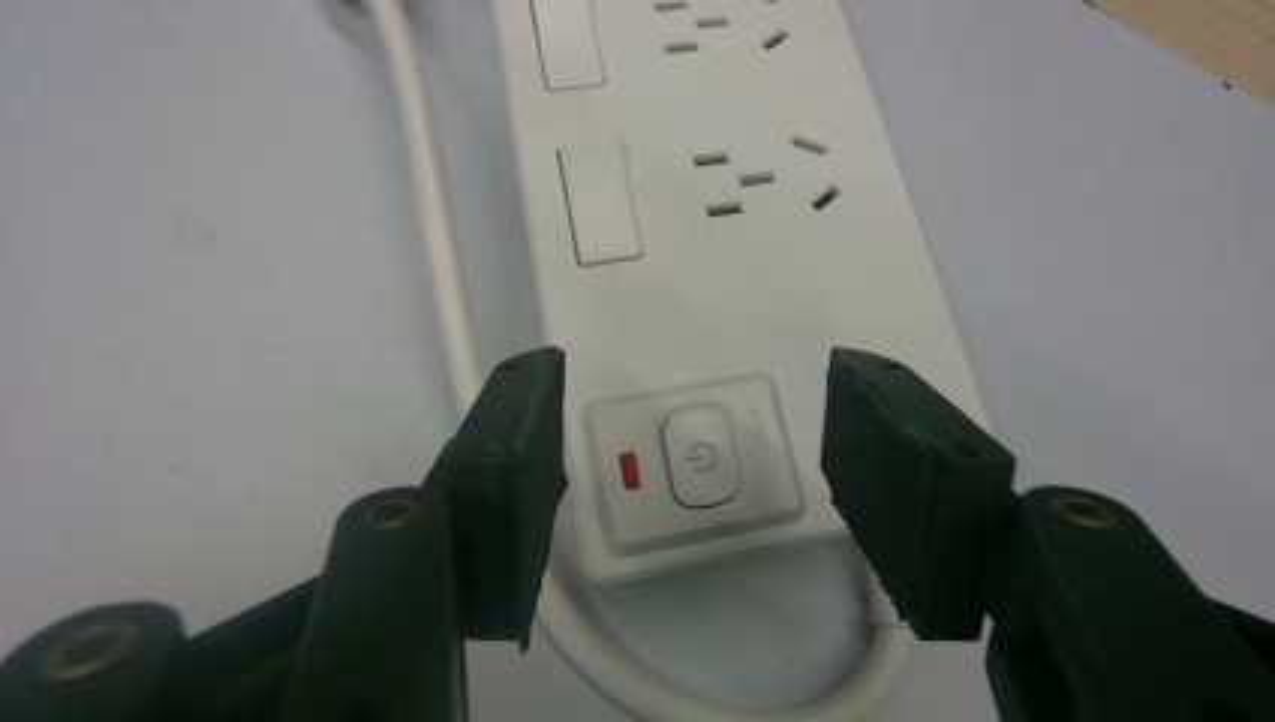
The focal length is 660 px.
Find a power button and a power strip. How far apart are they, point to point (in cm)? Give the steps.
Power button: pixel (696, 437), depth ≈ 12.4 cm
Power strip: pixel (732, 254), depth ≈ 13.8 cm
Offset in the image plane ≈ 3.8 cm
Depth offset = 13.8 - 12.4 = 1.4 cm
Total distance = sqrt(offset in the image plane^2 + depth offset^2) = sqrt(3.8^2 + 1.4^2) = 4.0 cm
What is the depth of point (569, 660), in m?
0.13
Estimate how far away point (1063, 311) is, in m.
0.17
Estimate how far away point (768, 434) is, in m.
0.12
